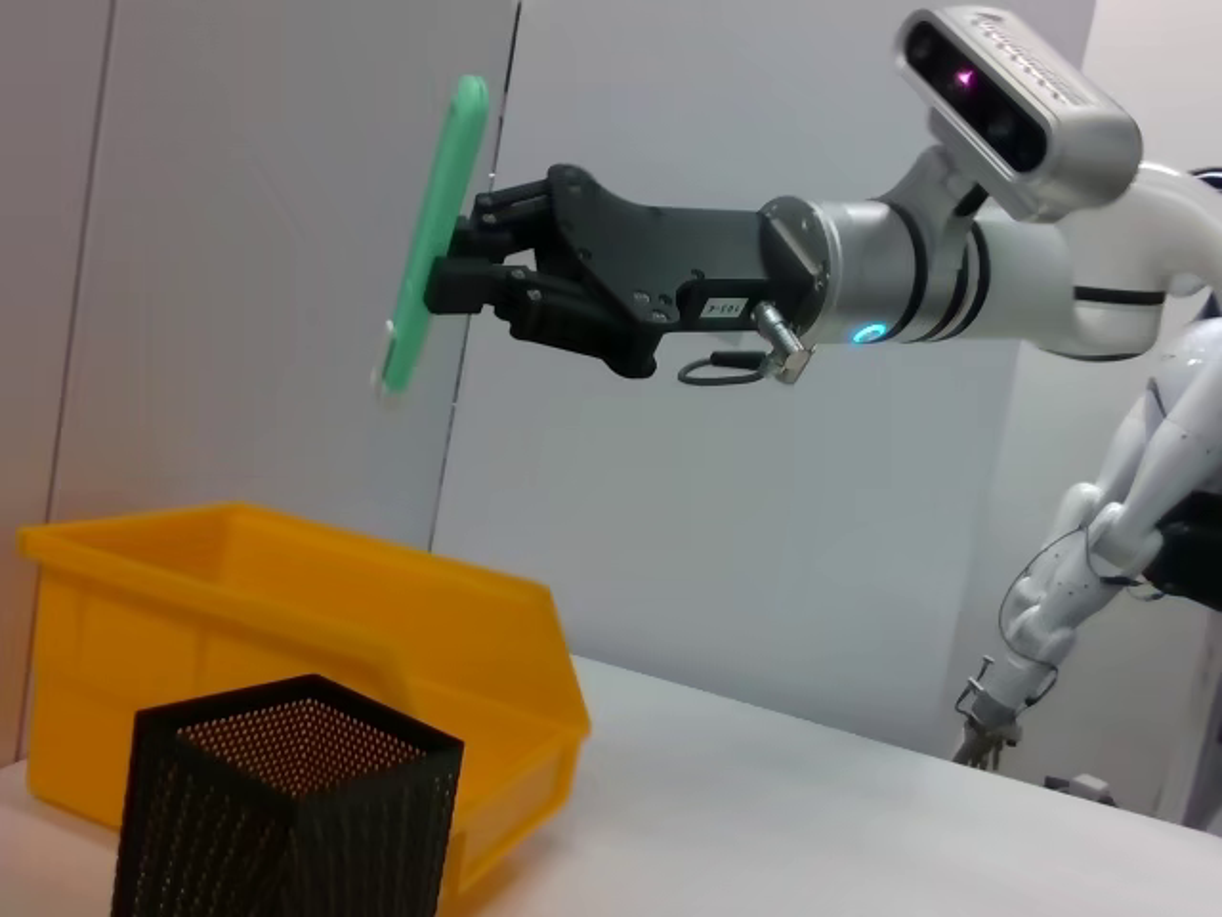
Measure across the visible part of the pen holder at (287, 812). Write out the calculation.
Real span ≈ 9.7 cm
Edges: (125, 795), (455, 795)
Span in the image = 455 − 125 = 330 px
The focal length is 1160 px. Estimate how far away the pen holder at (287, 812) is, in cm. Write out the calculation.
Distance from the camera = focal length × real span / span in the image = 1160 × 9.7 / 330 = 34.1 cm
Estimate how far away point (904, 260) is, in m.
0.481
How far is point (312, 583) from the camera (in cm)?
59.0
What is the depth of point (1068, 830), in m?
0.699
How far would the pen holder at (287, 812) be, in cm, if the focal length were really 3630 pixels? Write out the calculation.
Distance from the camera = focal length × real span / span in the image = 3630 × 9.7 / 330 = 106.7 cm
